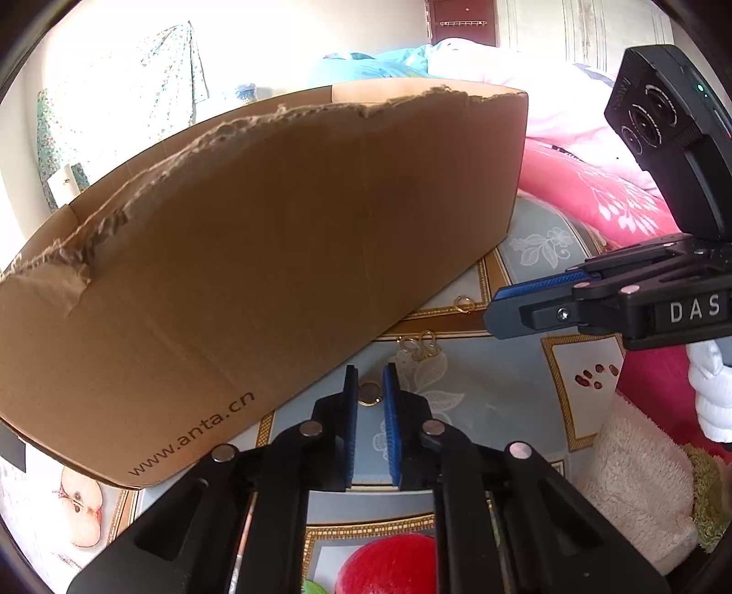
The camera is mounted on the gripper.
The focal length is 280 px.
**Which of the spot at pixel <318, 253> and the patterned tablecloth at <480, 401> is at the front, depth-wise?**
spot at pixel <318, 253>

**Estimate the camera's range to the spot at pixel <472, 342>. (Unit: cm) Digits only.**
14.2

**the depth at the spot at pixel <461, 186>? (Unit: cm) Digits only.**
12.2

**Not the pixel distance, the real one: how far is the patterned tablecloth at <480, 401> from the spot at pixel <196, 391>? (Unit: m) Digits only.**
0.119

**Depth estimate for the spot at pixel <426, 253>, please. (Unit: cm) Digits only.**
13.5

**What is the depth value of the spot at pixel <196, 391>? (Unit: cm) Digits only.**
8.5

